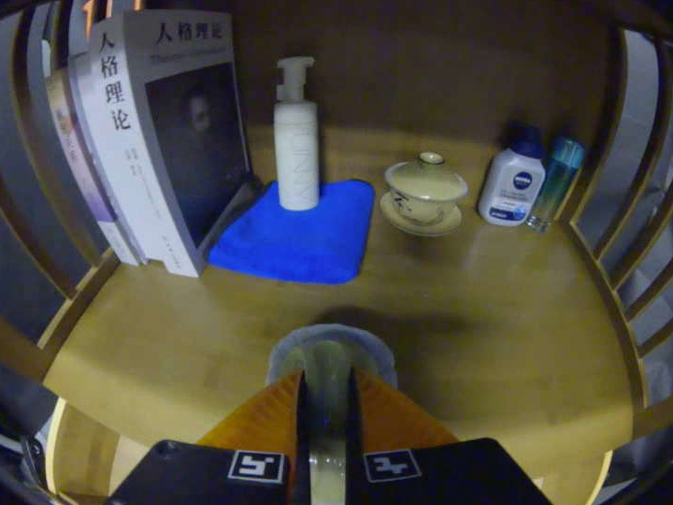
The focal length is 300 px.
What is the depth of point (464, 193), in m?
0.26
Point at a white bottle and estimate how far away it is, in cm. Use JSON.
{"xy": [516, 169], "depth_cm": 25.9}
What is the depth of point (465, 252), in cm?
28.4
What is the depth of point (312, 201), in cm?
31.3
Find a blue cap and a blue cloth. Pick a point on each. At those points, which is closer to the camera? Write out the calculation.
Blue cap: pixel (566, 151), depth ≈ 22.6 cm
Blue cloth: pixel (300, 246), depth ≈ 25.9 cm
Comparison: 22.6 < 25.9
Answer: blue cap
